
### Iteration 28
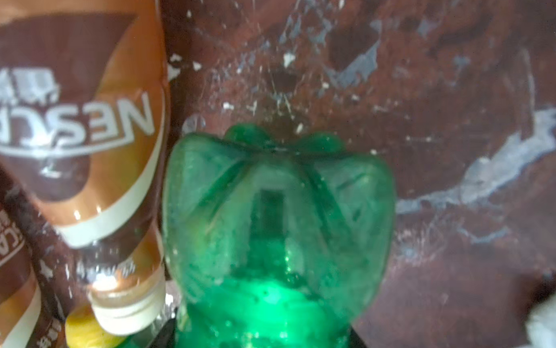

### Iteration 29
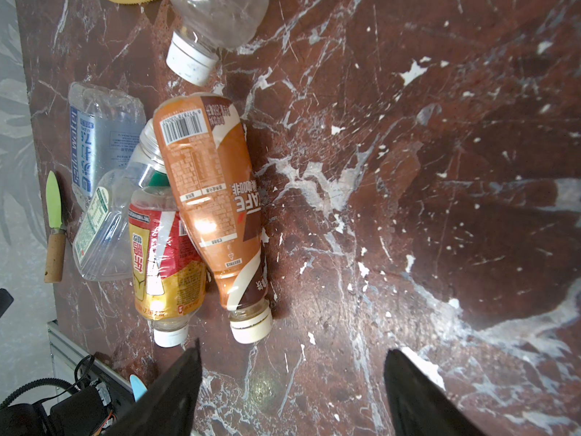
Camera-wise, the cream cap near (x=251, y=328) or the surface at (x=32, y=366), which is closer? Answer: The cream cap near (x=251, y=328) is in front.
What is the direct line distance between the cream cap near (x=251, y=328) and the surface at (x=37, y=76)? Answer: Somewhere around 60.8 cm.
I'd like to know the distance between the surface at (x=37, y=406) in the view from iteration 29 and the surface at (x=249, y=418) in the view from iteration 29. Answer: Straight line: 35.5 cm.
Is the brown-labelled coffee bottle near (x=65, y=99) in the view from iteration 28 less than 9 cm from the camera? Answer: yes
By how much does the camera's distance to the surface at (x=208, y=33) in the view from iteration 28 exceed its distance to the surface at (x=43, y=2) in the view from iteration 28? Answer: My estimate is 5.0 cm.
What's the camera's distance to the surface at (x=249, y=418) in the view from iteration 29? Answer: 23.2 cm or so.
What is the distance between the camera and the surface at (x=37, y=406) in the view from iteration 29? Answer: Depth: 34.9 cm.
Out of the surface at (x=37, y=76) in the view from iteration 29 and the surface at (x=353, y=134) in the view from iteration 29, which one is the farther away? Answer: I'd go with the surface at (x=37, y=76) in the view from iteration 29.
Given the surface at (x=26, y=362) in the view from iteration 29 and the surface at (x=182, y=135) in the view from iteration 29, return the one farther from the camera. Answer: The surface at (x=26, y=362) in the view from iteration 29 is deeper.
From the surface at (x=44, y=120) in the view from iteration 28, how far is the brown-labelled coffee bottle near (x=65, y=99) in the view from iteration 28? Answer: Roughly 0.7 cm in a straight line.
